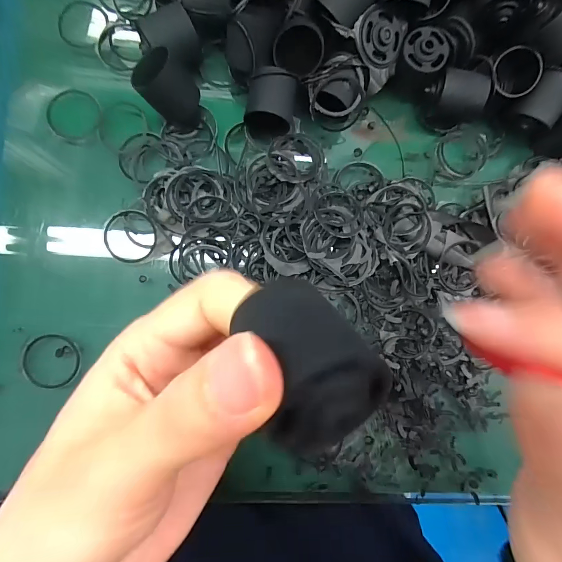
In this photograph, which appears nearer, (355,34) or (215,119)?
(355,34)

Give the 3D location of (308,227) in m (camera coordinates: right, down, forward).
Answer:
(0.018, -0.035, 0.221)

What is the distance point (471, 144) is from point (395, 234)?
0.096m

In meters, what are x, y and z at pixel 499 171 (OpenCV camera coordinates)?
(0.159, -0.080, 0.248)

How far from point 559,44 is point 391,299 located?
0.186m

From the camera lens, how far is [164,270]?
0.227 m

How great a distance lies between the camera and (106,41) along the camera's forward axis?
23.1cm

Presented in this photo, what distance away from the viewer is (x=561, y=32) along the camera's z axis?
20.4 centimetres

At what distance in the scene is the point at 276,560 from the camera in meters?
0.160

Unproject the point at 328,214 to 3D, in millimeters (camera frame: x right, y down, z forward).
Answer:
(32, -44, 227)

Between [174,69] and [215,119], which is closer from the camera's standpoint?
[174,69]

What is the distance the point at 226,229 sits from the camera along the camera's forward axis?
223mm

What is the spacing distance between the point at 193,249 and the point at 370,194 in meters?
0.126

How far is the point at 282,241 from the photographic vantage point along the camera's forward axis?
227 millimetres

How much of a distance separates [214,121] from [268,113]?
43 millimetres

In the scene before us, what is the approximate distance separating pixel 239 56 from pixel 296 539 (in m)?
0.281

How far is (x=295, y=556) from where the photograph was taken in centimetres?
16.4

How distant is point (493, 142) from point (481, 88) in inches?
1.85

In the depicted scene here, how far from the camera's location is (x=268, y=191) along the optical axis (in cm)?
23.1

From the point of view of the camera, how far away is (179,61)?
0.662 ft
